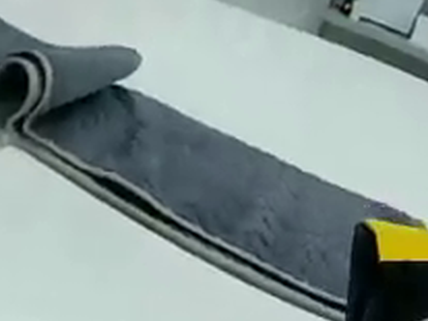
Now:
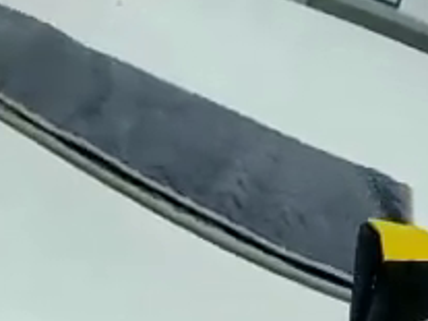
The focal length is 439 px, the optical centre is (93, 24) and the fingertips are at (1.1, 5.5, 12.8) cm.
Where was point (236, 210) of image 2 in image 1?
[263, 248]
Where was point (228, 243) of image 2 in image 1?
[253, 279]
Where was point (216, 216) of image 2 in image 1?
[242, 253]
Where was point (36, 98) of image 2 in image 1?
[65, 133]
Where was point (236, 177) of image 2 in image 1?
[262, 215]
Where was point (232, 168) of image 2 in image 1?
[257, 207]
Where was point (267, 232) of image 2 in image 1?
[292, 269]
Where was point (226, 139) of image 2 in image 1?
[249, 176]
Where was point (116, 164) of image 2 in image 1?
[148, 201]
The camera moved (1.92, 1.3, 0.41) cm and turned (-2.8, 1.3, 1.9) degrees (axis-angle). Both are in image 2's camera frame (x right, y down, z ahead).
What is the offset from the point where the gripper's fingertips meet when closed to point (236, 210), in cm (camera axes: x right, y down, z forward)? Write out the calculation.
Match in image 1: (263, 248)
Lens distortion: too large to triangulate
Estimated depth ≈ 28.1 cm
Right of the camera ≈ 10.2 cm
Down from the camera ≈ 13.2 cm
From the fingertips = (right, down, depth) - fingertips = (10.2, 13.2, 28.1) - (1.1, 5.5, 12.8) = (9.1, 7.7, 15.3) cm
Is that point where the fingertips would close? no
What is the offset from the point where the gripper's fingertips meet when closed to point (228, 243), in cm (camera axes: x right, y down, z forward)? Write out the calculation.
Match in image 1: (253, 279)
Lens distortion: too large to triangulate
Estimated depth ≈ 25.5 cm
Right of the camera ≈ 9.0 cm
Down from the camera ≈ 14.5 cm
From the fingertips = (right, down, depth) - fingertips = (9.0, 14.5, 25.5) - (1.1, 5.5, 12.8) = (7.9, 9.0, 12.7) cm
Is that point where the fingertips would close? no
